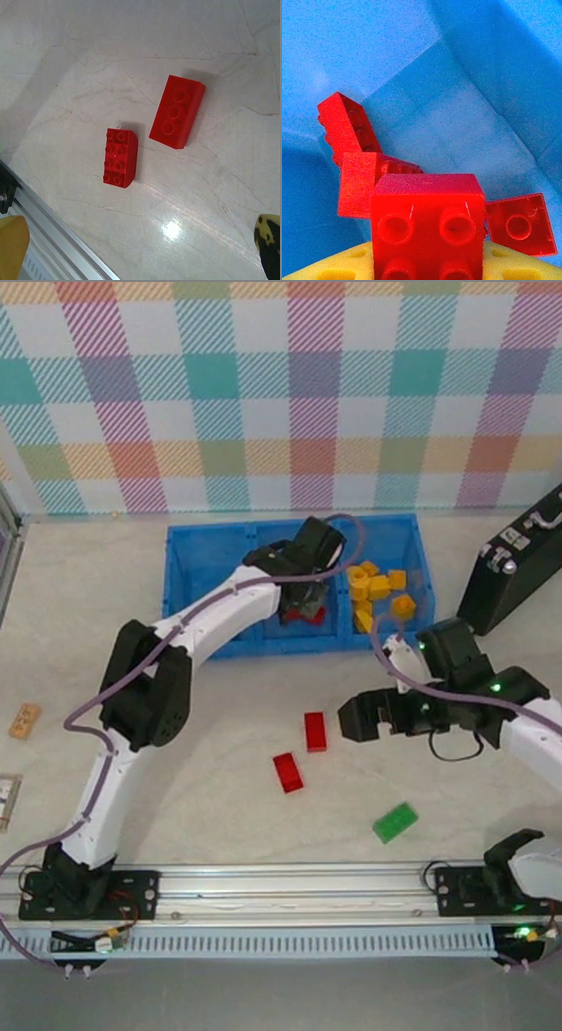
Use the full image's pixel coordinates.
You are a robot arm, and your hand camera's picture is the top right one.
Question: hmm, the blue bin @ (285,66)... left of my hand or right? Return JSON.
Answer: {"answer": "left"}

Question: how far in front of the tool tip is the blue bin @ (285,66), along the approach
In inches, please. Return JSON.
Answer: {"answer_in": 3.1}

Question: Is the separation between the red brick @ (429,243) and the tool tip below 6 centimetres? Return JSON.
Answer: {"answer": true}

